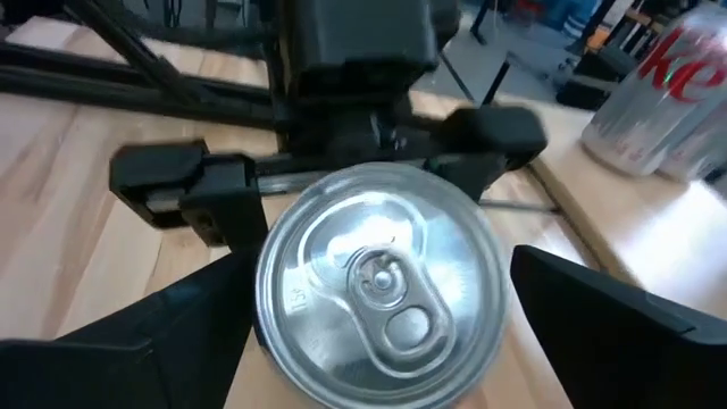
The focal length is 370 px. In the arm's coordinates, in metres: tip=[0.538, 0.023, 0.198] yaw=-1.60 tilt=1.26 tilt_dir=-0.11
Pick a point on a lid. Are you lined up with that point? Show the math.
Lid: pixel (382, 280)
Going straight down, the gripper lands at: (396, 262)
Gap right in the image ≈ -0.010 m
Gap up in the image ≈ -0.021 m
Image right, in the arm's axes = (cos(yaw), sin(yaw)) = (cos(-1.60), sin(-1.60)) = (-0.029, -1.000)
Image up, in the arm's axes = (-sin(yaw), cos(yaw)) = (1.000, -0.029)
Move = gap right × image right + gap up × image up = -0.010 × (-0.029, -1.000) + (-0.021) × (1.000, -0.029) = (-0.021, 0.011) m
New position = tip + move = (0.538, 0.023) + (-0.021, 0.011) = (0.517, 0.034) m
Length of the move = √((-0.021)² + 0.011²) = 0.024 m
Lined up (within 0.02 m)? 0.024 ≥ 0.02, so no
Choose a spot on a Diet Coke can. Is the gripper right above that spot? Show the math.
Diet Coke can: pixel (667, 96)
Going straight down, the gripper lands at: (396, 262)
Gap right in the image ≈ 0.209 m
Gap up in the image ≈ 0.180 m
Image right, in the arm's axes = (cos(yaw), sin(yaw)) = (cos(-1.60), sin(-1.60)) = (-0.029, -1.000)
Image up, in the arm's axes = (-sin(yaw), cos(yaw)) = (1.000, -0.029)
Move = gap right × image right + gap up × image up = 0.209 × (-0.029, -1.000) + 0.180 × (1.000, -0.029) = (0.174, -0.214) m
New position = tip + move = (0.538, 0.023) + (0.174, -0.214) = (0.712, -0.191) m
Length of the move = √(0.174² + (-0.214)²) = 0.276 m
Lined up (within 0.02 m)? 0.276 ≥ 0.02, so no
